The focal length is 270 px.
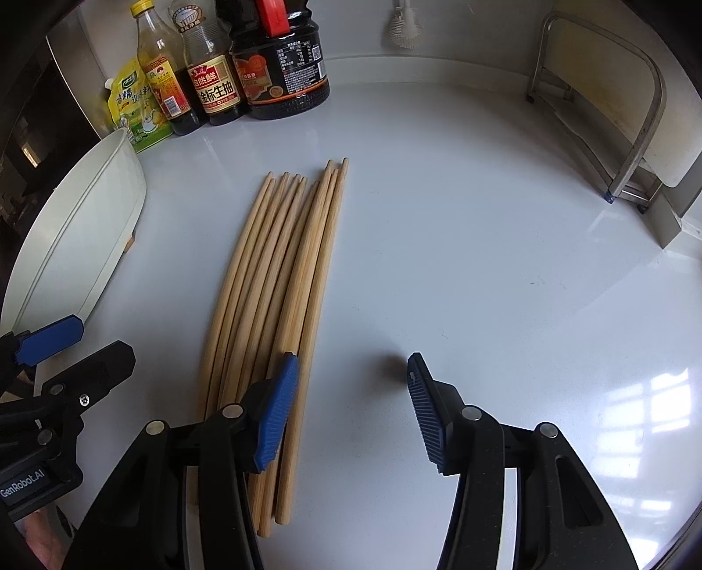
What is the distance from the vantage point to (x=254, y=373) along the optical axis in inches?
5.02

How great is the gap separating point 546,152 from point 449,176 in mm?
137

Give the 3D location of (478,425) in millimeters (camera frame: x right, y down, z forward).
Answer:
(38, 38, 68)

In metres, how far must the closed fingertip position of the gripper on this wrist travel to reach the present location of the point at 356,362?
0.005

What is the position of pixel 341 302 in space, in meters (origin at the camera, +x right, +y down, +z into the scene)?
(-0.006, 0.002, 0.144)

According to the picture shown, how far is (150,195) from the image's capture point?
8.78 inches

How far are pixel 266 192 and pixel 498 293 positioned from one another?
6.77 inches

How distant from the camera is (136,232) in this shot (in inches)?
7.80

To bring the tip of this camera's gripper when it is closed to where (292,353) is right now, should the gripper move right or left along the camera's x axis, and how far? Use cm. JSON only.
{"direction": "left", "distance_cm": 2.8}

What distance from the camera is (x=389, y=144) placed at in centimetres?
20.2

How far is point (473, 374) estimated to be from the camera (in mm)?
121

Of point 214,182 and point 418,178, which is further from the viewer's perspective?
point 214,182

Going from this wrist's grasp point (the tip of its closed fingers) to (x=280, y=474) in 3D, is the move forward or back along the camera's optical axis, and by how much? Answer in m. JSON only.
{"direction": "back", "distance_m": 0.023}

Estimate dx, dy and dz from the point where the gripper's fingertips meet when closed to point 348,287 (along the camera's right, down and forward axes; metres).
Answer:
(-0.003, -0.043, 0.018)

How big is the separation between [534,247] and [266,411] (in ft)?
0.580

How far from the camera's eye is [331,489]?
0.341 feet

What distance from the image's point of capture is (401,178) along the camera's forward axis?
181 mm

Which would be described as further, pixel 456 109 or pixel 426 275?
pixel 456 109

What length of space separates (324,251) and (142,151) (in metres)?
0.425

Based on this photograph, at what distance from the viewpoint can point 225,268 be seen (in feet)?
0.533

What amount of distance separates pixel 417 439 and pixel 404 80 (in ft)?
1.296

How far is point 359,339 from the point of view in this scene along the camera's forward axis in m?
0.134

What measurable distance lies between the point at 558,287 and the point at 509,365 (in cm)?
6.6

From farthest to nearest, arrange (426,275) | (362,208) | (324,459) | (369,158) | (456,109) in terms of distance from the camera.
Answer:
(456,109) → (369,158) → (362,208) → (426,275) → (324,459)

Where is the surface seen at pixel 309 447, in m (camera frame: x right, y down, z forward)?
(-0.020, 0.071, 0.113)

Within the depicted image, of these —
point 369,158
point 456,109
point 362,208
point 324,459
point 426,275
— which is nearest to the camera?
point 324,459
